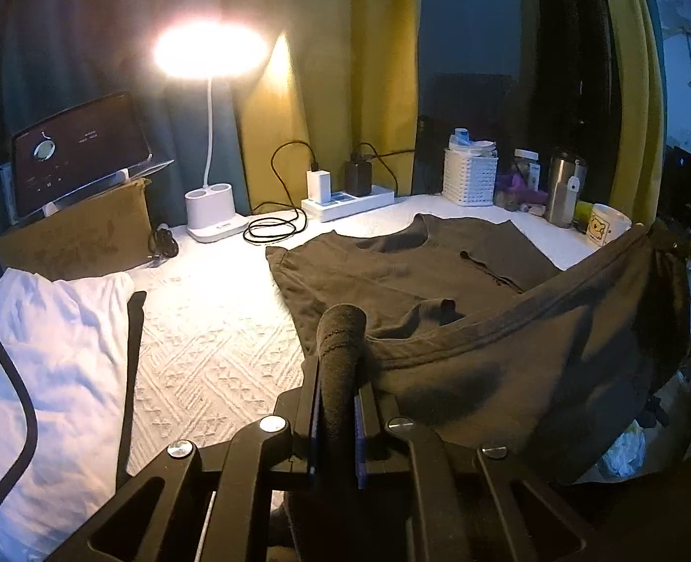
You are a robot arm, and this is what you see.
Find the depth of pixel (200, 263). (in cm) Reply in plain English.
The camera's distance to pixel (200, 263) comes out to 40.8 cm.
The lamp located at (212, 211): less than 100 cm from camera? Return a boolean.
True
